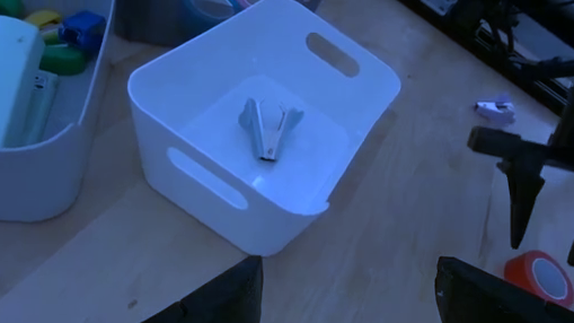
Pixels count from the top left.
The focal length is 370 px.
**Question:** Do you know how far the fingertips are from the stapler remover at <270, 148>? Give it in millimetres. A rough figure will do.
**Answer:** 209 mm

